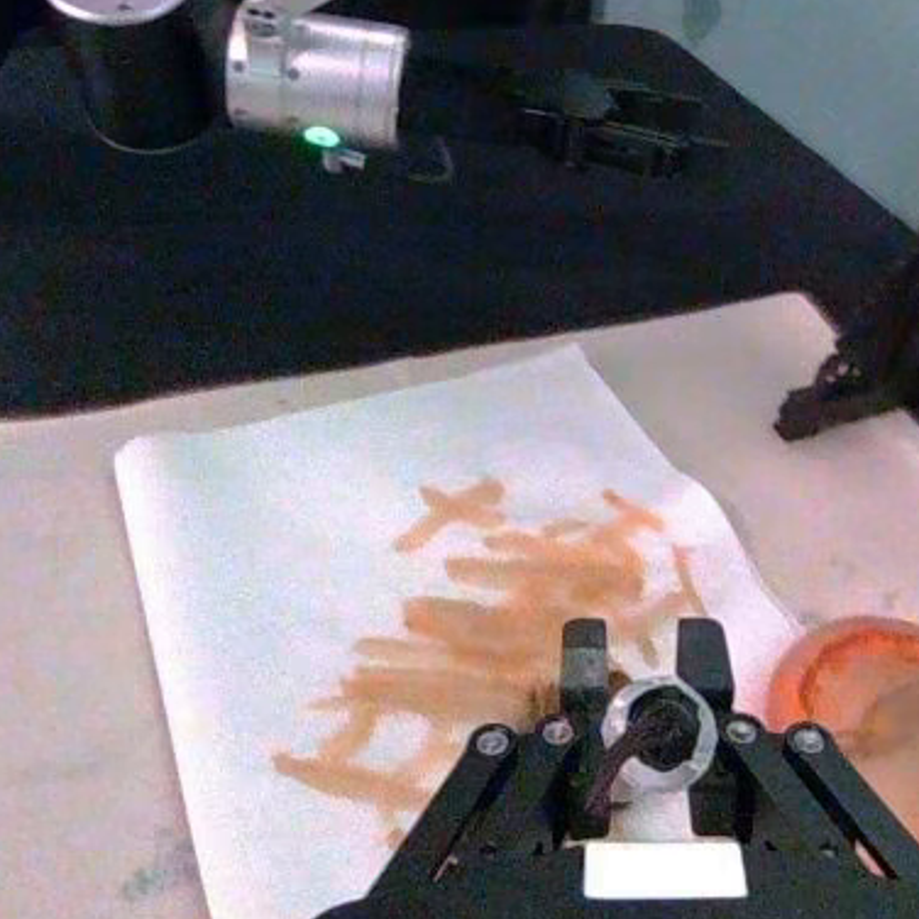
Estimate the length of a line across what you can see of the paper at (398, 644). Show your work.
True span ≈ 22.8 cm
Opposite edges: (164, 694), (752, 569)
Span in the image = √((752 − 164)² + (694 − 569)²) = 601 px
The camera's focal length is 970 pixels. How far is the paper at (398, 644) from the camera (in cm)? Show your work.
Distance = focal length × true span ÷ span in the image = 970 × 22.8 ÷ 601 = 36.8 cm
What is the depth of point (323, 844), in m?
0.297
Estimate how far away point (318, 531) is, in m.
0.397
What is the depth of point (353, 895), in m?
0.287
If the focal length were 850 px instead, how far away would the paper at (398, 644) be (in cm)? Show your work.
Distance = focal length × true span ÷ span in the image = 850 × 22.8 ÷ 601 = 32.2 cm
